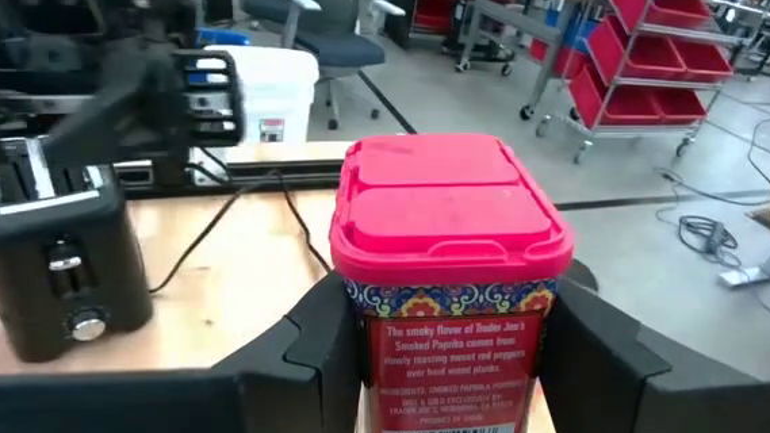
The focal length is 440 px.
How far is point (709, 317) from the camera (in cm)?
188.6
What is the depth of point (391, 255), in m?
0.076
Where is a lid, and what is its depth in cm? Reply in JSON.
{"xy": [447, 217], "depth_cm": 8.1}
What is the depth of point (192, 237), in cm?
62.6
